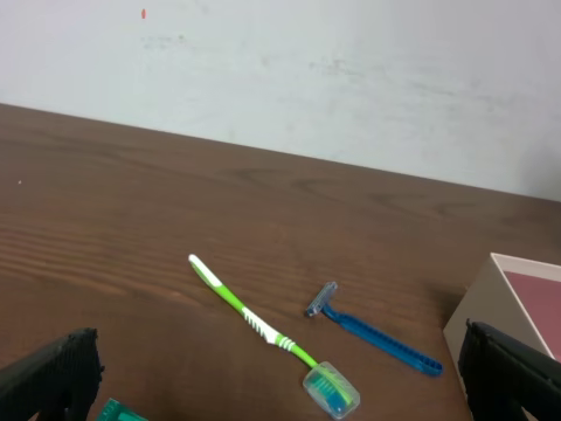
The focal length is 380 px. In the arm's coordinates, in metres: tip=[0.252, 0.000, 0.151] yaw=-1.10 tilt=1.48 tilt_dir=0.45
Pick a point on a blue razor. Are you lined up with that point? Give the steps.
Blue razor: at (372, 335)
Where the gripper would land if lowered vertically: below the image
Offset right in the image: about 0.118 m
Offset up in the image: about 0.154 m
Image right, in the arm's axes = (cos(yaw), sin(yaw)) = (cos(-1.10), sin(-1.10)) = (0.454, -0.891)
Image up, in the arm's axes = (-sin(yaw), cos(yaw)) = (0.891, 0.454)
Move = offset right * image right + offset up * image up = 0.118 * (0.454, -0.891) + 0.154 * (0.891, 0.454) = (0.191, -0.035) m
Target = tip + move = (0.252, 0.000) + (0.191, -0.035) = (0.443, -0.035) m
Length of the move = sqrt(0.191^2 + (-0.035)^2) = 0.194 m
Lined up (within 0.02 m)? 0.194 >= 0.02, so no
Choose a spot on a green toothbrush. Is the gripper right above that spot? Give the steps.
Green toothbrush: at (329, 386)
Where the gripper would land if lowered vertically: below the image
Offset right in the image: about 0.070 m
Offset up in the image: about 0.096 m
Image right, in the arm's axes = (cos(yaw), sin(yaw)) = (cos(-1.10), sin(-1.10)) = (0.454, -0.891)
Image up, in the arm's axes = (-sin(yaw), cos(yaw)) = (0.891, 0.454)
Move = offset right * image right + offset up * image up = 0.070 * (0.454, -0.891) + 0.096 * (0.891, 0.454) = (0.117, -0.019) m
Target = tip + move = (0.252, 0.000) + (0.117, -0.019) = (0.369, -0.019) m
Length of the move = sqrt(0.117^2 + (-0.019)^2) = 0.119 m
Lined up (within 0.02 m)? 0.119 >= 0.02, so no
